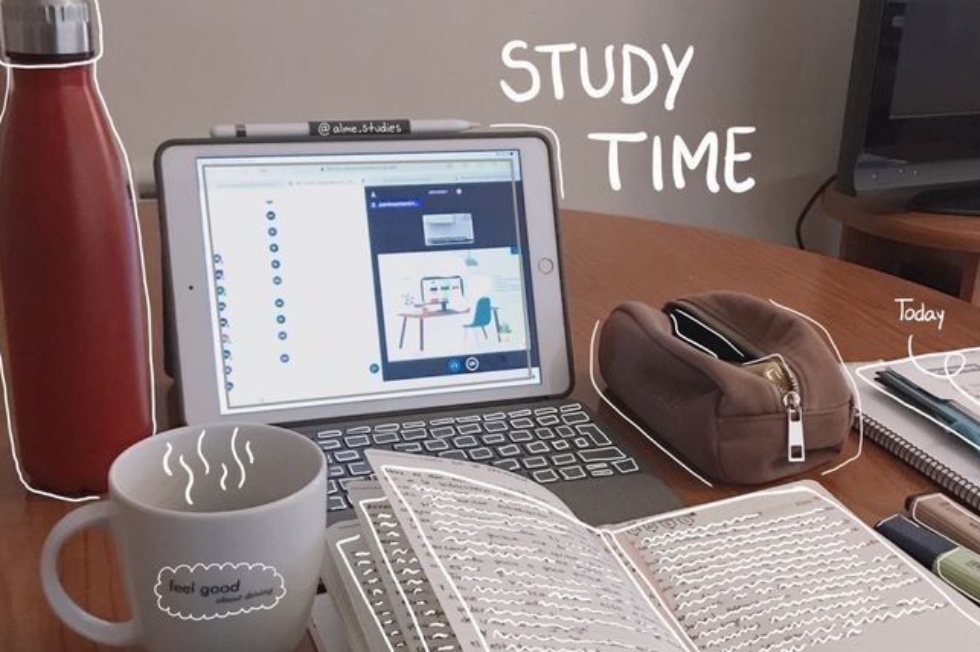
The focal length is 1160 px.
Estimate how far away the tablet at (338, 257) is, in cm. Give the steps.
Edge pixels: (162, 275), (562, 275)
Real span across the view ≈ 26.8 cm
Apparent span = 562 - 162 = 400 px
Distance from the camera = focal length * real span / apparent span = 1160 * 26.8 / 400 = 77.7 cm
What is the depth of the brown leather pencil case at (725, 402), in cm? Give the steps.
Edge pixels: (597, 386), (853, 388)
Real span across the view ≈ 16.3 cm
Apparent span = sqrt((853 - 597)^2 + (388 - 386)^2) = 256 px
Distance from the camera = focal length * real span / apparent span = 1160 * 16.3 / 256 = 73.9 cm
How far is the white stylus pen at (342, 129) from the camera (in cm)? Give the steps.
Edge pixels: (210, 132), (473, 124)
Real span across the view ≈ 17.8 cm
Apparent span = sqrt((473 - 210)^2 + (132 - 124)^2) = 263 px
Distance from the camera = focal length * real span / apparent span = 1160 * 17.8 / 263 = 78.5 cm
